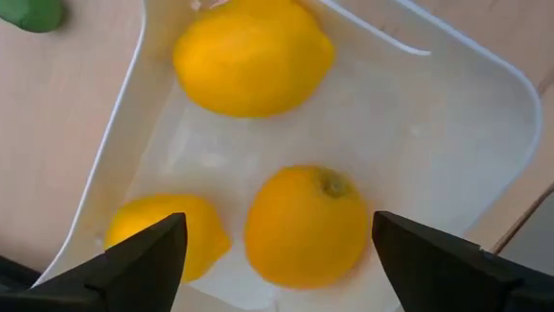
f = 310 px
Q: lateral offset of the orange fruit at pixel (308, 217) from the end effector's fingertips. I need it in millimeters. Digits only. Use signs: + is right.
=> +18
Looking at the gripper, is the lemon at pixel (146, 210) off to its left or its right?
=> left
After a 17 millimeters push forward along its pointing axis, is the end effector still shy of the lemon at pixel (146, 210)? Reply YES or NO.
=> YES.
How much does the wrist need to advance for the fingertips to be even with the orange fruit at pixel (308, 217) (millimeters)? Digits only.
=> 37
